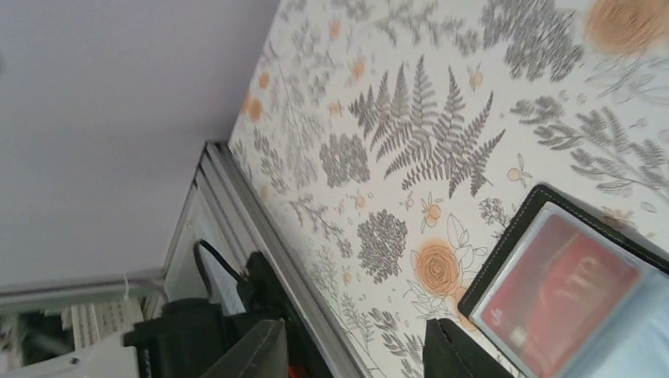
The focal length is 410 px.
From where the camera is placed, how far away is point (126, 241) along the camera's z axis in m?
0.653

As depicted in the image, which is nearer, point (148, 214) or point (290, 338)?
point (290, 338)

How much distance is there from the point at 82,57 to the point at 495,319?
492 mm

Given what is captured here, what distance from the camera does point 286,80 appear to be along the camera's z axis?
1.515 feet

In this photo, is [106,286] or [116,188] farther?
[106,286]

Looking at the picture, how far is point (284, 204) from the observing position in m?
0.458

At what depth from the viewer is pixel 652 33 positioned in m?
0.203

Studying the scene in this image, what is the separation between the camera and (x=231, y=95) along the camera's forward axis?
1.913 ft

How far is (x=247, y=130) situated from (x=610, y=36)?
406 millimetres

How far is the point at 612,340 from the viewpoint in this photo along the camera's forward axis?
0.205 meters

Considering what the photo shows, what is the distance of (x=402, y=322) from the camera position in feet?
1.060

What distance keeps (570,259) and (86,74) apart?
0.516 meters

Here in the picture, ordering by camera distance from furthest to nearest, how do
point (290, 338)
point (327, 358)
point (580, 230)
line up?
point (290, 338), point (327, 358), point (580, 230)

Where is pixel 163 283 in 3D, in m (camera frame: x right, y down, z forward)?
(-0.307, 0.170, 0.734)

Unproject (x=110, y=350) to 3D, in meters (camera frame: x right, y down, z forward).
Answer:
(-0.175, 0.127, 0.320)

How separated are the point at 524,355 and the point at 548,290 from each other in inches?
1.75

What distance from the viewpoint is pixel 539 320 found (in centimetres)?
23.4

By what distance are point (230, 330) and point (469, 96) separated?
0.975ft

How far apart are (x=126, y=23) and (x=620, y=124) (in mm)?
481

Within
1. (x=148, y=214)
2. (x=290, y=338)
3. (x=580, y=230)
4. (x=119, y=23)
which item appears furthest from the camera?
(x=148, y=214)

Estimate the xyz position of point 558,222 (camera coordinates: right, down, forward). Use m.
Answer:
(0.133, 0.020, 0.232)

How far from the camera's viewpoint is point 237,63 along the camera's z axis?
553 mm

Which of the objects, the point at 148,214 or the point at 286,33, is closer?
the point at 286,33
